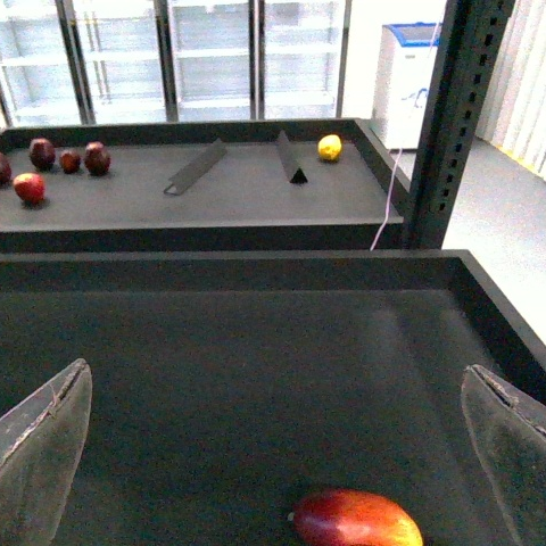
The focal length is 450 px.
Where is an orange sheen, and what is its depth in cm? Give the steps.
Position in the image: (355, 520)
Edge pixels: (292, 517), (411, 517)
Span in the image = 411 - 292 = 119 px
Real span: about 11.7 cm
Depth = focal length * real span / span in the image = 450 * 11.7 / 119 = 44.2 cm
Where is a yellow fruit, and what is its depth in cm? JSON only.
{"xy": [330, 147], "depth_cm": 131.1}
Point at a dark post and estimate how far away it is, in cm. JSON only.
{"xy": [449, 126], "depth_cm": 69.0}
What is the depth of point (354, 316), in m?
0.762
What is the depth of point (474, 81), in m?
0.643
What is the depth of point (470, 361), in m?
0.672
